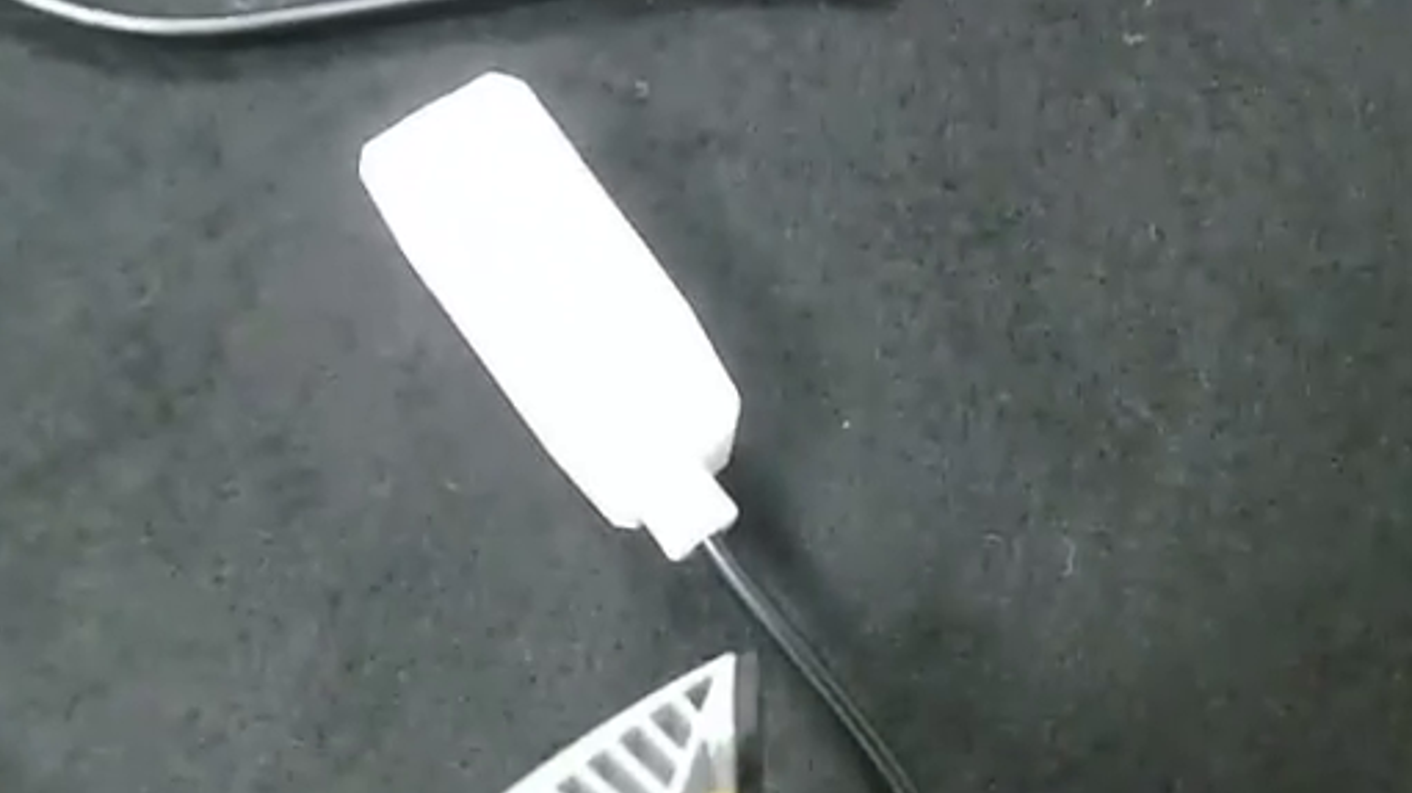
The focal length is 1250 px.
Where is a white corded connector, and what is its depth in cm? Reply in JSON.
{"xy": [523, 247], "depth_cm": 13.9}
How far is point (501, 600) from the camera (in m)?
0.160
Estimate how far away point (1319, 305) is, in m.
0.173
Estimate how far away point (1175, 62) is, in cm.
17.6
